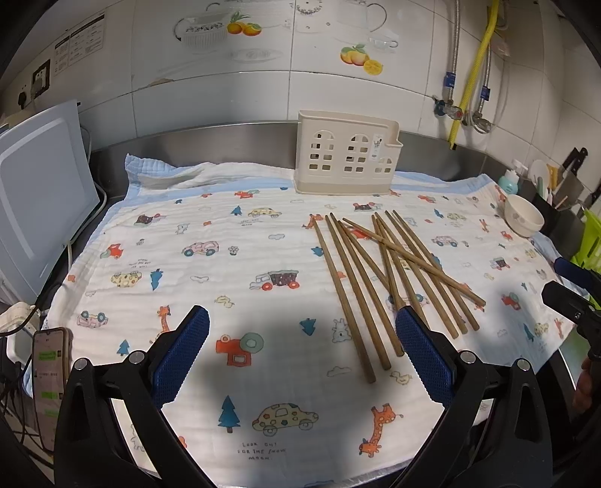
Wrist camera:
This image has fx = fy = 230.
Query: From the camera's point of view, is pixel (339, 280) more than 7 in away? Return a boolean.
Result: True
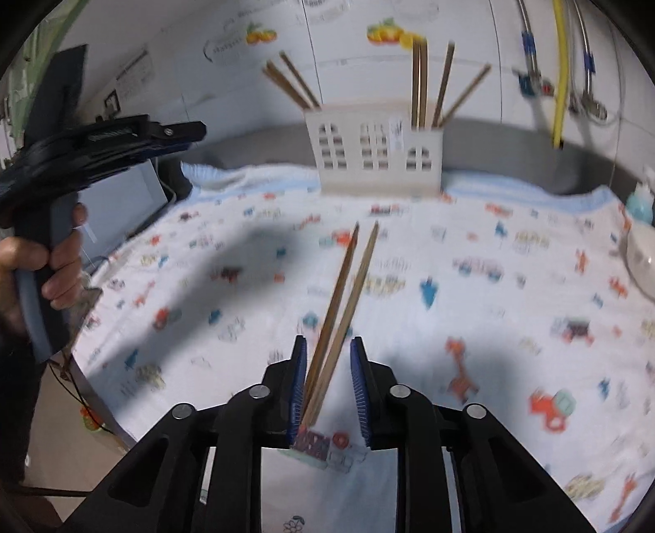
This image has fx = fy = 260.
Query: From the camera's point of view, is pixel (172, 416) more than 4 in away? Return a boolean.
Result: False
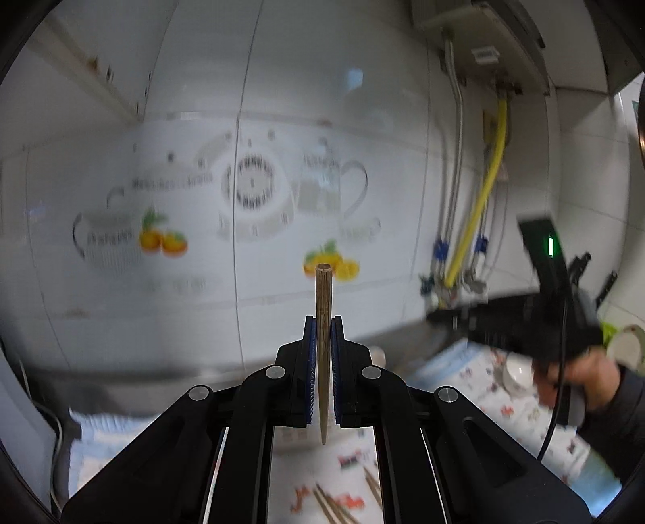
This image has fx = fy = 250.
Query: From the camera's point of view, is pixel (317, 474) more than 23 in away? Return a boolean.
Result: False
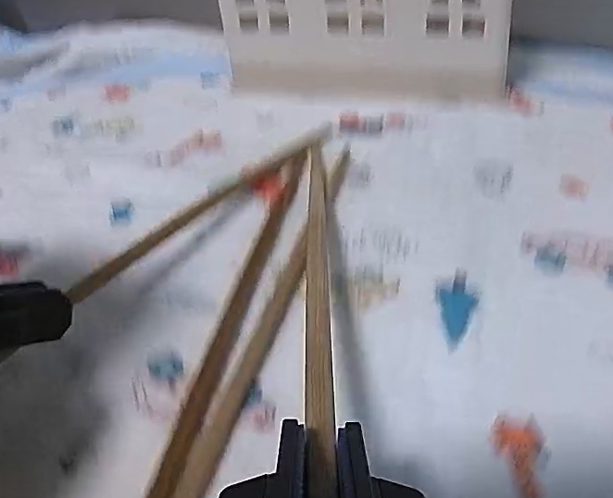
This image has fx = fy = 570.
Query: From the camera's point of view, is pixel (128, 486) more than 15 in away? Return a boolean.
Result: False
